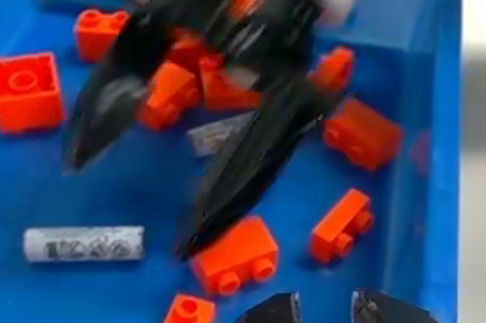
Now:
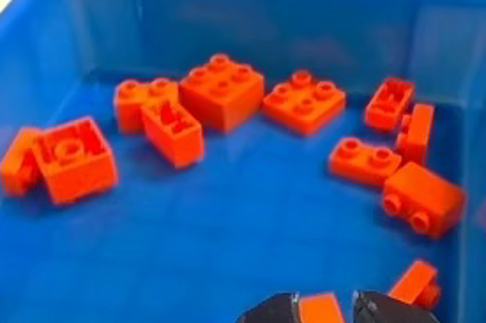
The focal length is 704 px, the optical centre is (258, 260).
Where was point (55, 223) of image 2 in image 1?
[9, 149]
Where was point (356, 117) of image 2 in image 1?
hidden
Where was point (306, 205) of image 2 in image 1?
hidden
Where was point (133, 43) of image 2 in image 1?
out of view
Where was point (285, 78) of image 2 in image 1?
hidden
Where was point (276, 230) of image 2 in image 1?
hidden
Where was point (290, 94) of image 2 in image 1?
hidden
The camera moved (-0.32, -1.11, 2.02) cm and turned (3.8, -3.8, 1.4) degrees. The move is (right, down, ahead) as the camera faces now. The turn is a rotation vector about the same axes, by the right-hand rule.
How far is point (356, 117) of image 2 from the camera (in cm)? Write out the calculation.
Same point in image 1: hidden, so can't triangulate
Estimated depth: about 34.6 cm
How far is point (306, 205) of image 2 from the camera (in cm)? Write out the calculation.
Same point in image 1: hidden, so can't triangulate
Estimated depth: about 30.6 cm
